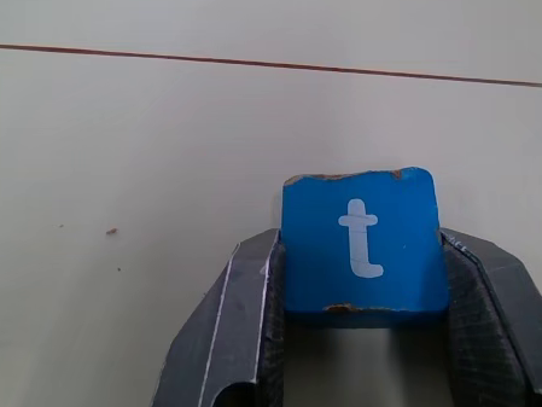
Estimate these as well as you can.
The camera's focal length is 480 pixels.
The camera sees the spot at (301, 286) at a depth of 8.7 cm.
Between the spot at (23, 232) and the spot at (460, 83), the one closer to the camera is the spot at (23, 232).
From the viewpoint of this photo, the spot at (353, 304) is 8.4 cm away.
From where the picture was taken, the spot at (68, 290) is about 10.4 cm away.
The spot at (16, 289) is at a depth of 10.5 cm.
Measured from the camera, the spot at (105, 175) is 12.2 cm away.
